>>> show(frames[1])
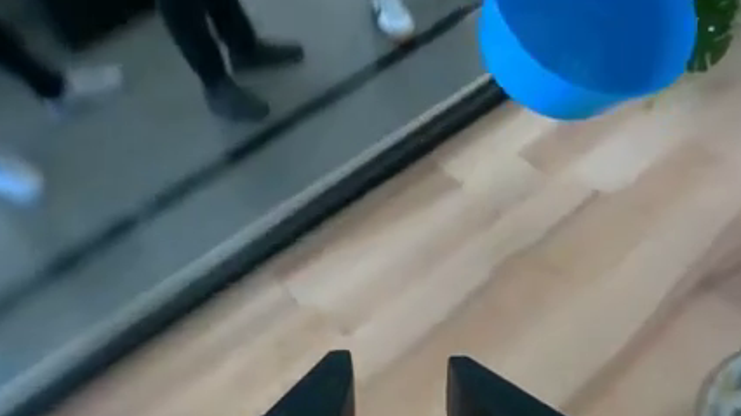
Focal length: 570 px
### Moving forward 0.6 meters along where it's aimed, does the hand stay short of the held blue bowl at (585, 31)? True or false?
false

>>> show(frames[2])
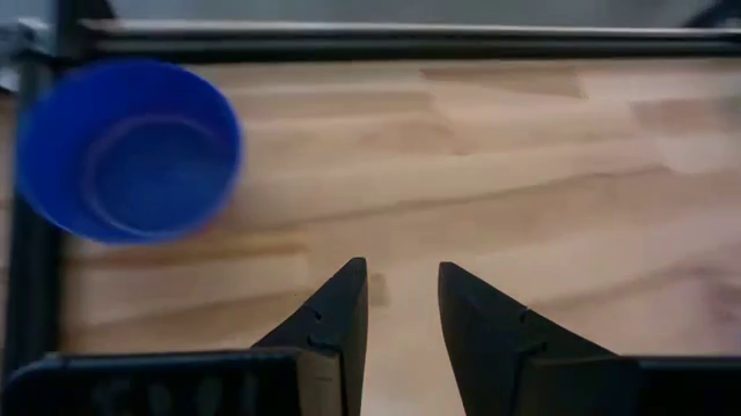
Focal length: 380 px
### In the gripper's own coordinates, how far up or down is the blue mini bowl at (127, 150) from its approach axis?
up 0.006 meters

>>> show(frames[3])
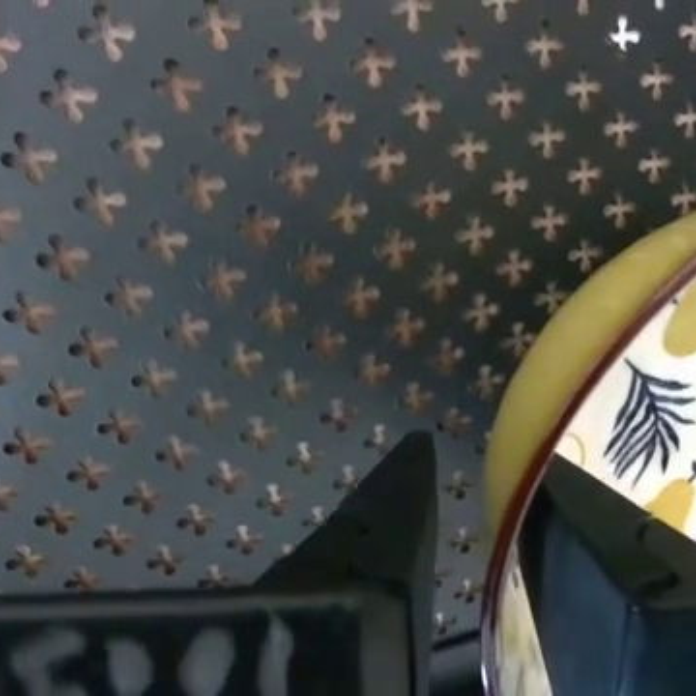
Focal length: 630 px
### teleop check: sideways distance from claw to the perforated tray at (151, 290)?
left 0.058 meters

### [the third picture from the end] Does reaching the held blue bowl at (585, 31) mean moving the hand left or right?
right

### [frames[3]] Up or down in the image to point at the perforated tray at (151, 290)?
up

